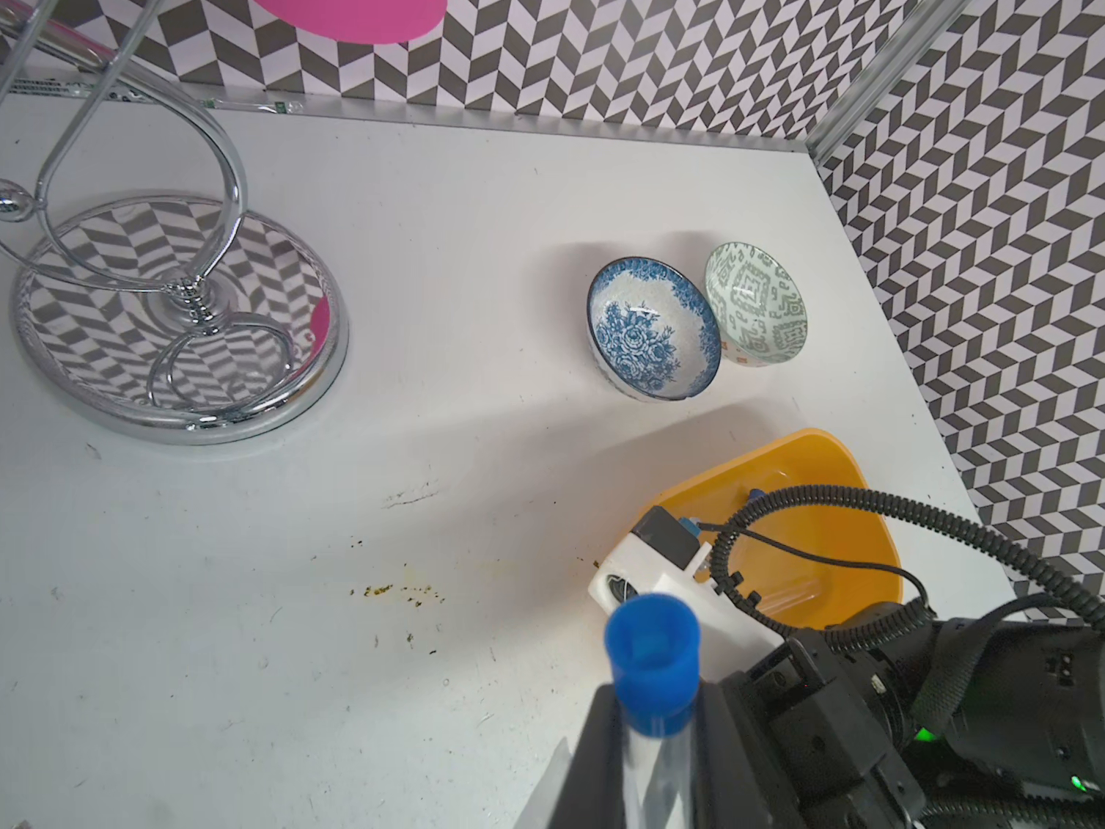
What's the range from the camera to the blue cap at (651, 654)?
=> 8.1 cm, roughly.
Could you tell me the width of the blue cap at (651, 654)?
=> Just about 1.5 cm.
